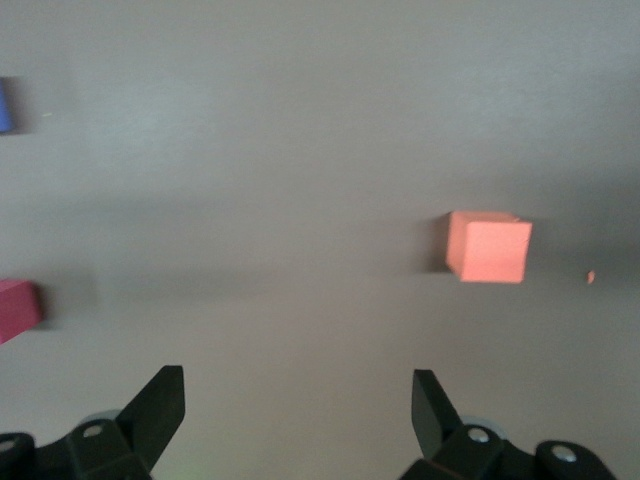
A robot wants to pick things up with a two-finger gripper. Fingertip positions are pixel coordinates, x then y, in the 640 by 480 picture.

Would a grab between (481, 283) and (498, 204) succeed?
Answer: Yes

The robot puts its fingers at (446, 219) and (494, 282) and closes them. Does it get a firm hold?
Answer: Yes

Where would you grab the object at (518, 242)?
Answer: [[481, 284], [488, 202]]

